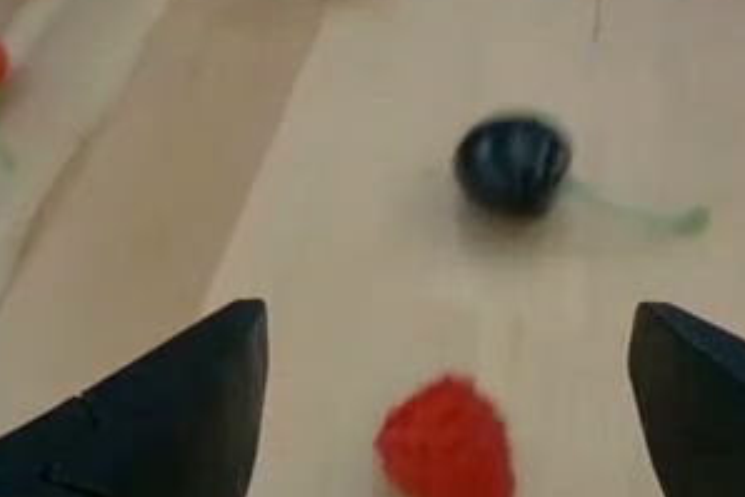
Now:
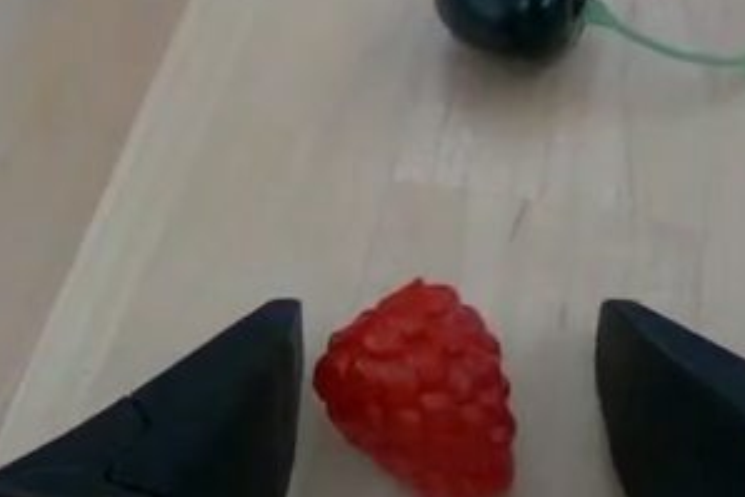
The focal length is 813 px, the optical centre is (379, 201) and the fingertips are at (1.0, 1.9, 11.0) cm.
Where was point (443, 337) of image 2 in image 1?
[466, 413]
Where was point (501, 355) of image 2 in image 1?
[507, 429]
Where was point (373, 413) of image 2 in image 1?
[416, 469]
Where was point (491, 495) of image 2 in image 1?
out of view
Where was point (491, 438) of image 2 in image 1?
[500, 487]
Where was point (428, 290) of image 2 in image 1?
[455, 380]
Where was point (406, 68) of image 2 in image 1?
[429, 218]
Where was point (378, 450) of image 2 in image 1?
out of view
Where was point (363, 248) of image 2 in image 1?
[403, 351]
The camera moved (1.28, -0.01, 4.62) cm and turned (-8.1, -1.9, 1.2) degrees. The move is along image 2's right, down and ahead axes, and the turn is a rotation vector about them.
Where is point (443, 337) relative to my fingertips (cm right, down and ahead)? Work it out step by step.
Same point in image 1: (466, 413)
Lens distortion: small
With the camera's turn undone = (466, 413) rotated by (8.1, 1.9, -1.2) degrees = (494, 292)
Shift in x = 494 - 443 = 51 px
Pixels from centre = 494 - 379 = 115 px
Depth = (focal length * move right - pixels from centre * move ahead) / shift = (813 * 1.28 - 115 * 4.62) / 51 = (1040.64 - 531.3) / 51 = 509.34 / 51 = 10.0 cm
Right of the camera = (x - centre x) * depth / focal length = (443 - 379) * 10.0 / 813 = 0.8 cm
Down from the camera = (y - centre y) * depth / focal length = (337 - 201) * 10.0 / 813 = 1.7 cm
Offset = (right, down, depth) - fingertips = (0.8, 1.7, 10.0) - (1.0, 1.9, 11.0) = (-0.2, -0.2, -1.0) cm
Between the fingers? yes
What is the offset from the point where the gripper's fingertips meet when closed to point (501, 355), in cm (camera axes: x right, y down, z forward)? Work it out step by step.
Same point in image 1: (507, 429)
Lens distortion: small
With the camera's turn undone = (507, 429) rotated by (8.1, 1.9, -1.2) degrees = (534, 307)
Shift in y = 307 - 355 = -48 px
Pixels from centre = 307 - 201 = 106 px
Depth = (focal length * move down - pixels from centre * move ahead) / shift = (813 * (-0.01) - 106 * 4.62) / (-48) = (-8.13 - 489.72) / (-48) = -497.85 / (-48) = 10.4 cm
Right of the camera = (x - centre x) * depth / focal length = (501 - 379) * 10.4 / 813 = 1.6 cm
Down from the camera = (y - centre y) * depth / focal length = (355 - 201) * 10.4 / 813 = 2.0 cm
Offset = (right, down, depth) - fingertips = (1.6, 2.0, 10.4) - (1.0, 1.9, 11.0) = (0.6, 0.1, -0.6) cm
Between the fingers? yes
